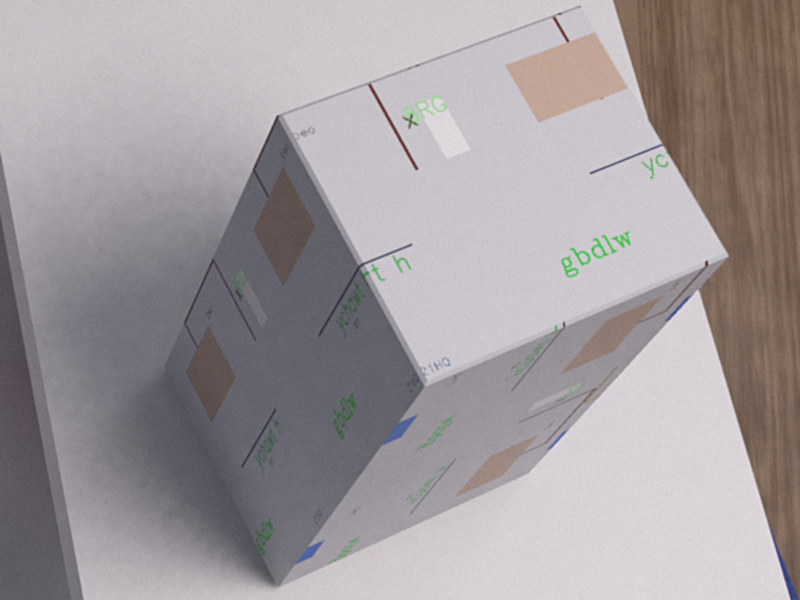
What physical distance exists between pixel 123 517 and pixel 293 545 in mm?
47

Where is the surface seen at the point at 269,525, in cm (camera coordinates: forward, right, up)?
(55.8, -3.1, -5.4)

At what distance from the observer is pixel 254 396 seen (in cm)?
53.5

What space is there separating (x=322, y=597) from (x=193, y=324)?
0.076m

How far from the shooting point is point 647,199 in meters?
0.479

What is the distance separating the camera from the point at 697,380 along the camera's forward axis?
624mm

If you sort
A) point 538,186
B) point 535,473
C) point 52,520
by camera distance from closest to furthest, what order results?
1. point 538,186
2. point 535,473
3. point 52,520

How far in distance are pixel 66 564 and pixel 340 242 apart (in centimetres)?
15.4

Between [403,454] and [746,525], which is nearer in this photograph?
[403,454]

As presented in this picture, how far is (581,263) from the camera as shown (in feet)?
1.536

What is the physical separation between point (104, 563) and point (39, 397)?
0.049 m

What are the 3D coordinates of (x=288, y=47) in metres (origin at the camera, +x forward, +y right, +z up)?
(0.632, -0.030, 0.069)

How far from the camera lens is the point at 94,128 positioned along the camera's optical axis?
607 millimetres

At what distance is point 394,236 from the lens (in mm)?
460

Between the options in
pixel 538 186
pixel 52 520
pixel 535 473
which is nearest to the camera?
pixel 538 186

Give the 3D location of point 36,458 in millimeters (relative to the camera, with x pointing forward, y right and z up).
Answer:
(724, -114, -50)

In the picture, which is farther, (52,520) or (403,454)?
(52,520)

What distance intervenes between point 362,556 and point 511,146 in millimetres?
144

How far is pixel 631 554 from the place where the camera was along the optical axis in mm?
598

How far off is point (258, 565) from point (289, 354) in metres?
0.085

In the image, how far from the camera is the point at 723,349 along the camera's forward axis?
7.425 ft

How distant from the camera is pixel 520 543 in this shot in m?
0.591
